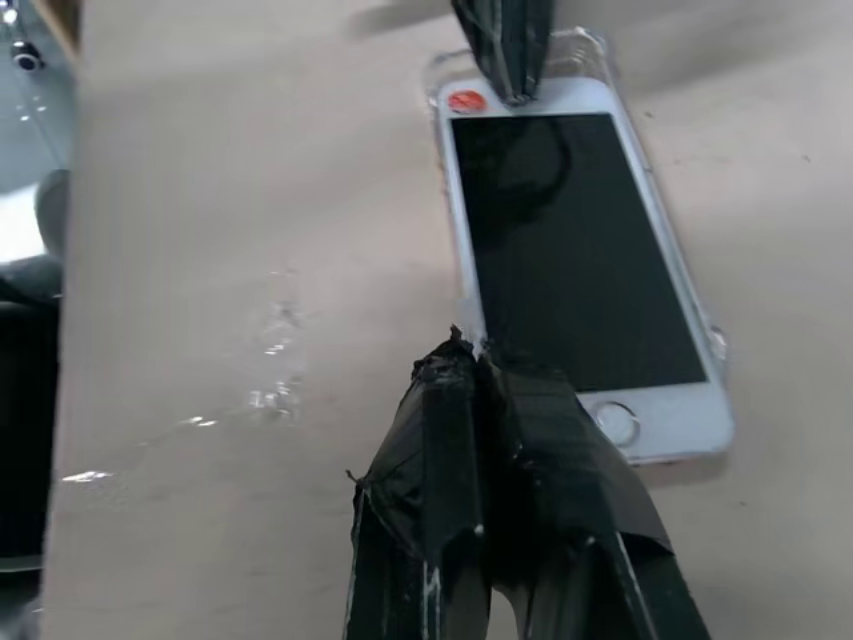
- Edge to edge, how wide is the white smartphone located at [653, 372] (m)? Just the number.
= 0.061
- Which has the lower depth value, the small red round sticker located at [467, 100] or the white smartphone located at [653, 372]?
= white smartphone
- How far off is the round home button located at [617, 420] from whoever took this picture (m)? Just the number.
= 0.123
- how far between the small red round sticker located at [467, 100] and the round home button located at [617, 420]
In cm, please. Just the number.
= 10.4
